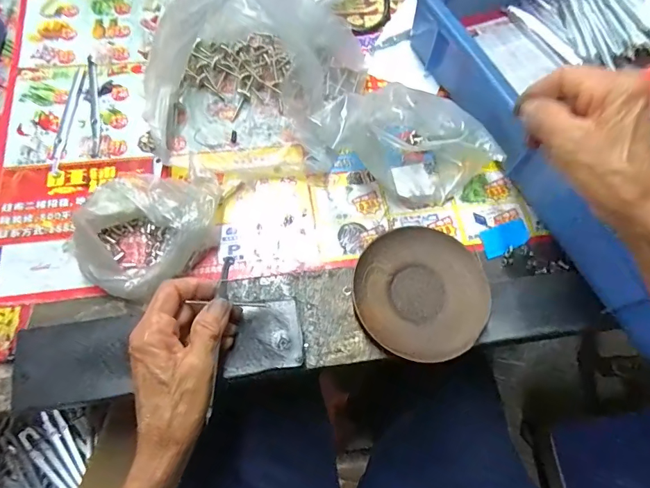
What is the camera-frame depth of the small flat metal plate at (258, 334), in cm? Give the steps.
Opposite edges: (225, 358), (303, 358)
Actual size across the line of sight ≈ 6.3 cm
Size in the image = 303 - 225 = 78 px
Focal length ≈ 420 px
Distance = focal length * actual size / size in the image = 420 * 6.3 / 78 = 33.9 cm
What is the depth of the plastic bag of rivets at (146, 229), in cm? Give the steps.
Opposite edges: (72, 235), (219, 234)
Actual size across the line of sight ≈ 12.5 cm
Size in the image = sqrt((219 - 72)^2 + (235 - 234)^2) = 147 px
Distance = focal length * actual size / size in the image = 420 * 12.5 / 147 = 35.7 cm
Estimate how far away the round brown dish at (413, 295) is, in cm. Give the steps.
Opposite edges: (352, 295), (491, 295)
Actual size across the line of sight ≈ 12.0 cm
Size in the image = 491 - 352 = 139 px
Distance = focal length * actual size / size in the image = 420 * 12.0 / 139 = 36.3 cm
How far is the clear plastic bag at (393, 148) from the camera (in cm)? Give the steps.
Opposite edges: (298, 119), (467, 183)
Actual size across the line of sight ≈ 16.6 cm
Size in the image = sqrt((467 - 298)^2 + (183 - 119)^2) = 181 px
Distance = focal length * actual size / size in the image = 420 * 16.6 / 181 = 38.5 cm
